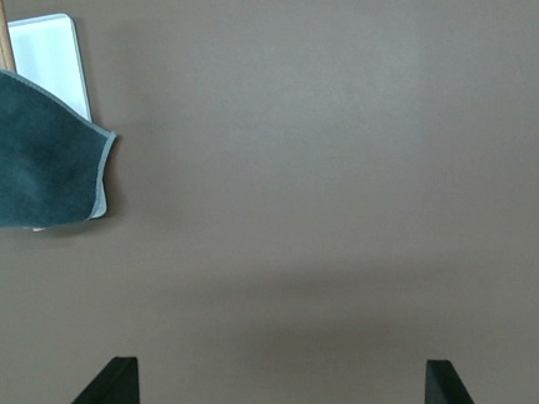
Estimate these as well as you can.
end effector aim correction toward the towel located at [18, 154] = 10.7 inches left / 2.5 inches up.
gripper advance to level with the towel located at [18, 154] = 11.8 inches.
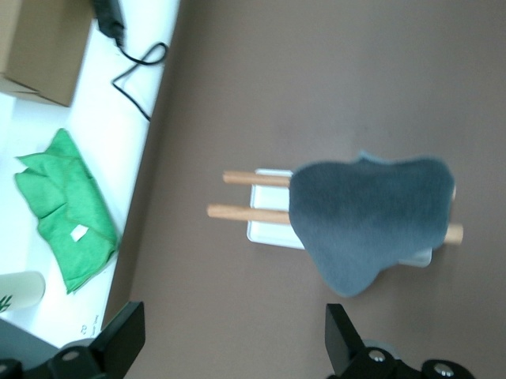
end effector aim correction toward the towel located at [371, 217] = 4.4 inches right / 1.2 inches up.
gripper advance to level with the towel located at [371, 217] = 4.1 inches.
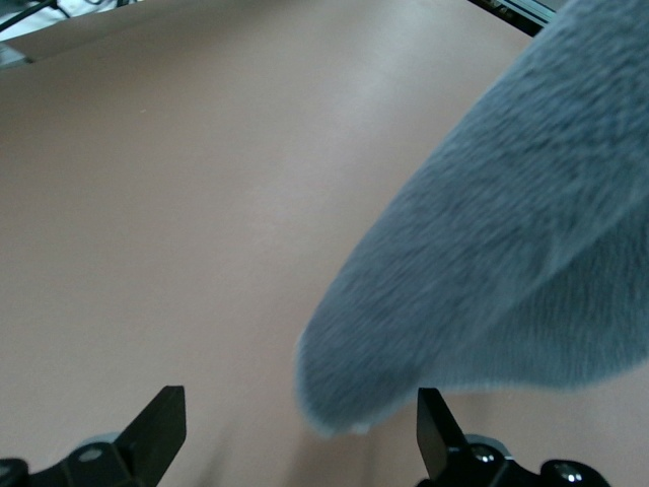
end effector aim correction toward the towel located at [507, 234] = 2.8 inches right / 2.7 inches up.
